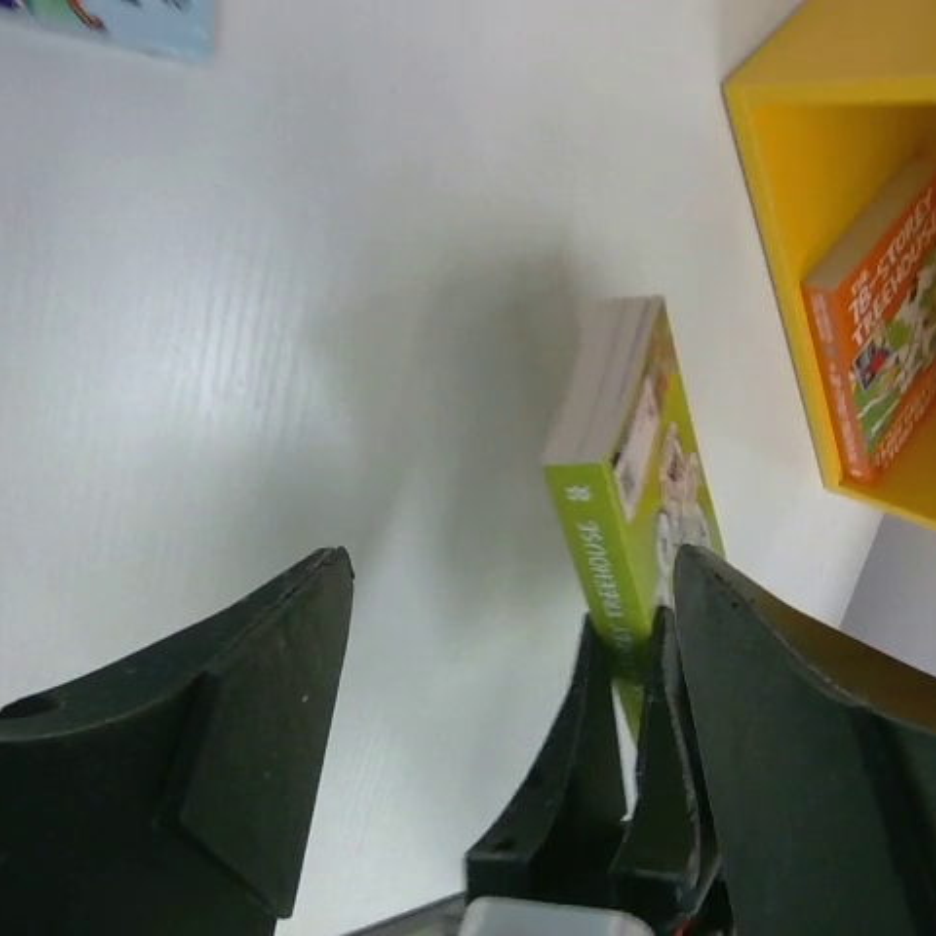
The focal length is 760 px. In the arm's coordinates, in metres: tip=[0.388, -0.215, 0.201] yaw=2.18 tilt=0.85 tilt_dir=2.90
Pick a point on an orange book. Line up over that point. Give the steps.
Orange book: pixel (878, 297)
Where the gripper would land: (199, 393)
Gap right in the image ≈ 0.420 m
Gap up in the image ≈ 0.001 m
Image right, in the arm's axes = (cos(yaw), sin(yaw)) = (cos(2.18), sin(2.18)) = (-0.572, 0.820)
Image up, in the arm's axes = (-sin(yaw), cos(yaw)) = (-0.820, -0.572)
Move = gap right * image right + gap up * image up = 0.420 * (-0.572, 0.820) + 0.001 * (-0.820, -0.572) = (-0.241, 0.344) m
New position = tip + move = (0.388, -0.215) + (-0.241, 0.344) = (0.147, 0.129) m
Length of the move = sqrt((-0.241)^2 + 0.344^2) = 0.420 m
Lined up already (within 0.02 m)? 0.420 >= 0.02, so no
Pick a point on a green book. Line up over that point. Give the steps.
Green book: pixel (623, 467)
Where the gripper would land: (199, 393)
Gap right in the image ≈ 0.097 m
Gap up in the image ≈ -0.019 m
Image right, in the arm's axes = (cos(yaw), sin(yaw)) = (cos(2.18), sin(2.18)) = (-0.572, 0.820)
Image up, in the arm's axes = (-sin(yaw), cos(yaw)) = (-0.820, -0.572)
Move = gap right * image right + gap up * image up = 0.097 * (-0.572, 0.820) + (-0.019) * (-0.820, -0.572) = (-0.040, 0.090) m
New position = tip + move = (0.388, -0.215) + (-0.040, 0.090) = (0.348, -0.125) m
Length of the move = sqrt((-0.040)^2 + 0.090^2) = 0.098 m
Lined up already (within 0.02 m)? 0.098 >= 0.02, so no
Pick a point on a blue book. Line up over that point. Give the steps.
Blue book: pixel (164, 28)
Where the gripper would land: (199, 393)
Gap right in the image ≈ -0.001 m
Gap up in the image ≈ 0.116 m
Image right, in the arm's axes = (cos(yaw), sin(yaw)) = (cos(2.18), sin(2.18)) = (-0.572, 0.820)
Image up, in the arm's axes = (-sin(yaw), cos(yaw)) = (-0.820, -0.572)
Move = gap right * image right + gap up * image up = -0.001 * (-0.572, 0.820) + 0.116 * (-0.820, -0.572) = (-0.095, -0.067) m
New position = tip + move = (0.388, -0.215) + (-0.095, -0.067) = (0.293, -0.282) m
Length of the move = sqrt((-0.095)^2 + (-0.067)^2) = 0.116 m
Lined up already (within 0.02 m)? 0.116 >= 0.02, so no
